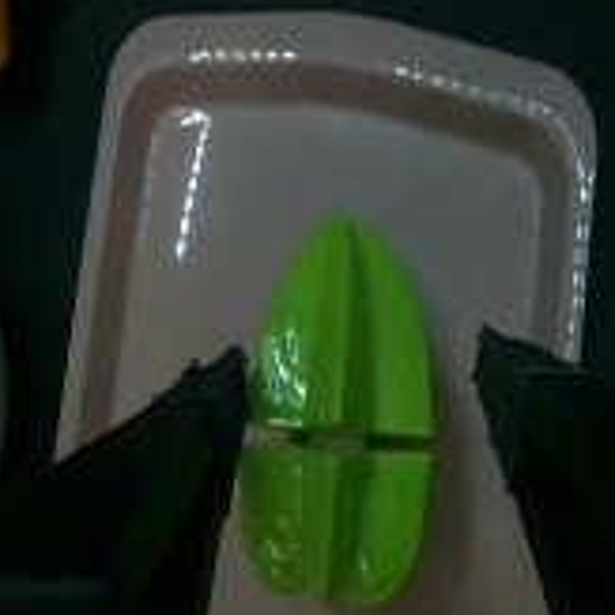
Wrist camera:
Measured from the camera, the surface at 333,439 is 5.9 in away.
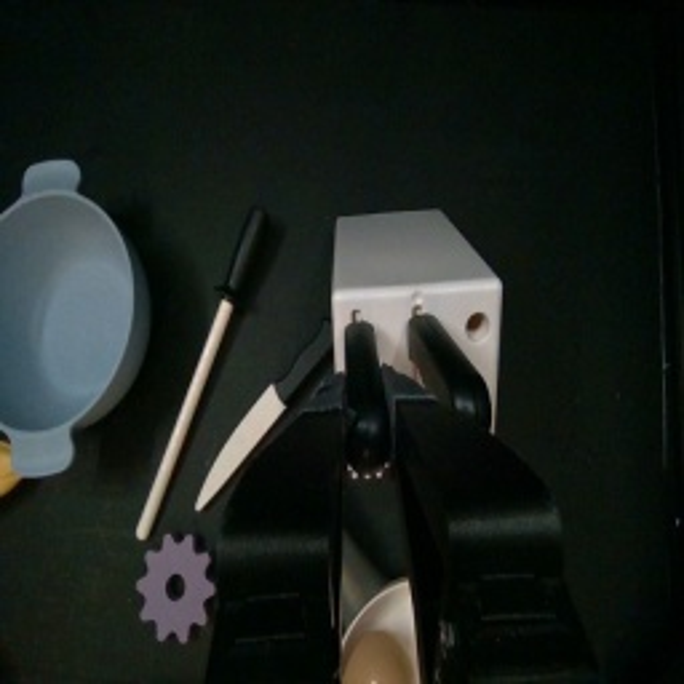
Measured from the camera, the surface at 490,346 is 6.9 in away.
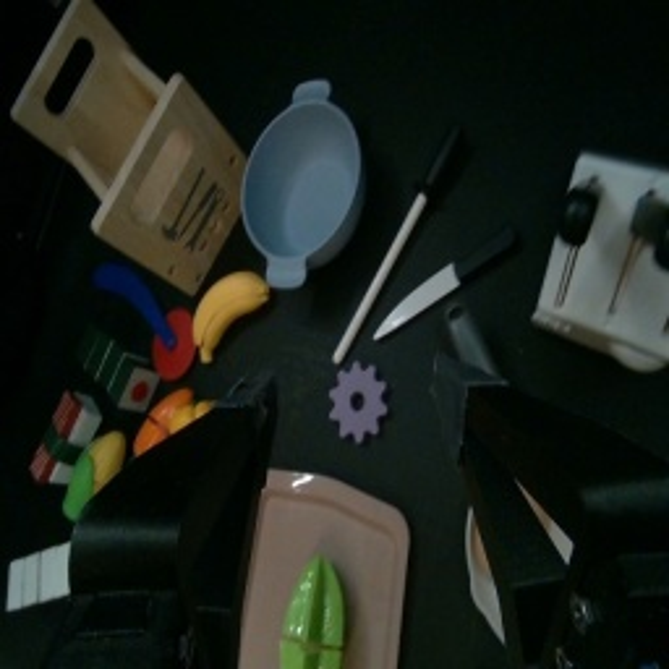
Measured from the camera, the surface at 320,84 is 15.6 in away.
